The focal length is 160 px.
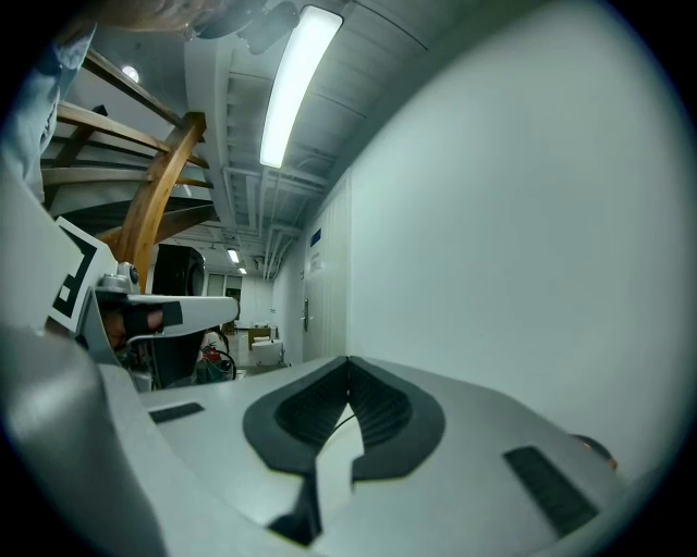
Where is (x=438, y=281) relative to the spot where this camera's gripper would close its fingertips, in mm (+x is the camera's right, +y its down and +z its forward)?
(283, -39, 375)

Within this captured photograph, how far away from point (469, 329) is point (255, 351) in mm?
3343

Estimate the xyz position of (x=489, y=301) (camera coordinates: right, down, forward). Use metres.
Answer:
(0.353, 0.064, 0.344)

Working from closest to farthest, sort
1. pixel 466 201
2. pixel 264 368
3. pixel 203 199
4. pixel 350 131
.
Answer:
pixel 466 201
pixel 350 131
pixel 203 199
pixel 264 368

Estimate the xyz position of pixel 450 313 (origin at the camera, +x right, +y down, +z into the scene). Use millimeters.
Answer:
(293, 109, 436)

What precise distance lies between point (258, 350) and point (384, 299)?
302.2cm

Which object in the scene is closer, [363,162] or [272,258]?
[363,162]

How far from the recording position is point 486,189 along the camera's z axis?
0.35 m

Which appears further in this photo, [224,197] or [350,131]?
[224,197]

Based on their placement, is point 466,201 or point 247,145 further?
point 247,145

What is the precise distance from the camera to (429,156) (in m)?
0.52

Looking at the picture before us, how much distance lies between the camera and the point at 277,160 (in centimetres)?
106.6

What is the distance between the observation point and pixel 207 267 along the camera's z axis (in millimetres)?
3332

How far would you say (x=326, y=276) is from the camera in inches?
48.62

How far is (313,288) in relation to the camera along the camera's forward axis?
1470 mm

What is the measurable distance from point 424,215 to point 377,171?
1.496ft

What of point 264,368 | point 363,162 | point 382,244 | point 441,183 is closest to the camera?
point 441,183

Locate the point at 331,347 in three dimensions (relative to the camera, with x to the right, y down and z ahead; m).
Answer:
(-0.126, 0.478, 1.057)

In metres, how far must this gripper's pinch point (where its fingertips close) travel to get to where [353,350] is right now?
0.82

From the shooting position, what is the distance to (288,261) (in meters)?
2.85

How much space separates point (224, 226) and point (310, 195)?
5.201 feet

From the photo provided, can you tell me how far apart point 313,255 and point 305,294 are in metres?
0.42

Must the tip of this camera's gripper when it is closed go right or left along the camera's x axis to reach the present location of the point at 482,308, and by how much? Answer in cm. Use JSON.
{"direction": "right", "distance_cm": 35.1}

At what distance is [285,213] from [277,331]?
2.73 meters

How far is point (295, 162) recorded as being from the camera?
142.0 cm

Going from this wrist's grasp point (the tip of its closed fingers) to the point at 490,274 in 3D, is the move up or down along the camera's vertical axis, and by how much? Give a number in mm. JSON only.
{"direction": "up", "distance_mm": 58}

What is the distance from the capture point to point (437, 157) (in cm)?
48.7
